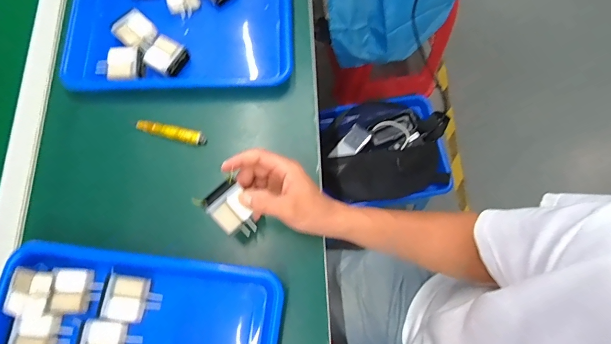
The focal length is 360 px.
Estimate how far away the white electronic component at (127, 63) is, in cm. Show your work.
Opposite edges: (106, 65), (144, 65)
Physical size ≈ 5.5 cm
Size in pixels = 144 - 106 = 38 px
Depth = focal length × physical size / size in pixels = 360 × 5.5 / 38 = 52.1 cm
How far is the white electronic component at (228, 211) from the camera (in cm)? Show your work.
Opposite edges: (215, 188), (254, 232)
Physical size ≈ 7.0 cm
Size in pixels = √((254 - 215)² + (232 - 188)²) = 59 px
Depth = focal length × physical size / size in pixels = 360 × 7.0 / 59 = 42.7 cm
